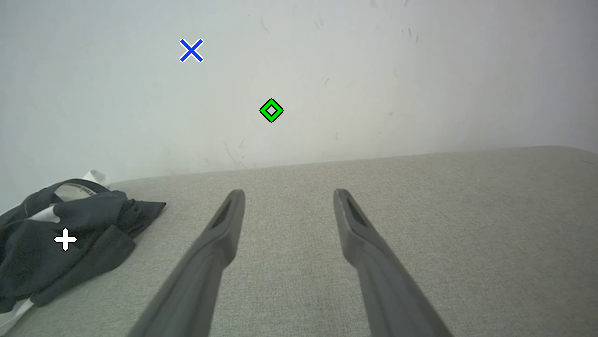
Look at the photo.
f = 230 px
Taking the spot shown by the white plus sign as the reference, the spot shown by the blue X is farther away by 20.6 centimeters.
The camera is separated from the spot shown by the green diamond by 51.6 centimeters.
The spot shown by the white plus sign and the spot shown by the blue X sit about 36.2 centimeters from each other.
